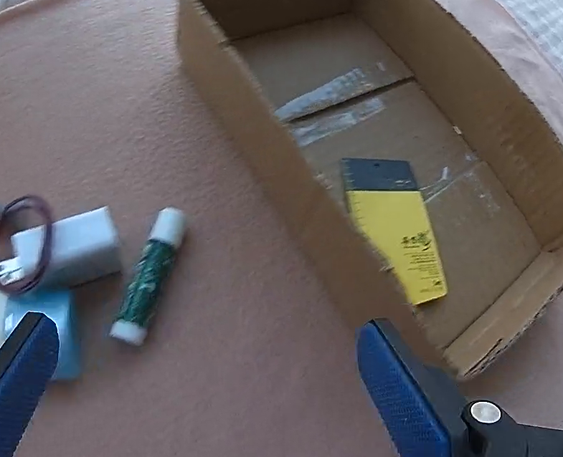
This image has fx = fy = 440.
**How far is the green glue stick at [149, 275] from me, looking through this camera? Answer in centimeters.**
20.1 centimeters

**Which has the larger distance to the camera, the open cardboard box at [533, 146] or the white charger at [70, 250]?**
The open cardboard box

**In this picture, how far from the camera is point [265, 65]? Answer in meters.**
0.284 meters

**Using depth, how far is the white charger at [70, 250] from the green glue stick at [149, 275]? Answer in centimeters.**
4.0 centimeters

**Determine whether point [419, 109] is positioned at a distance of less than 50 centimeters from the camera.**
Yes

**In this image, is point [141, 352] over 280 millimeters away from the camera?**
No

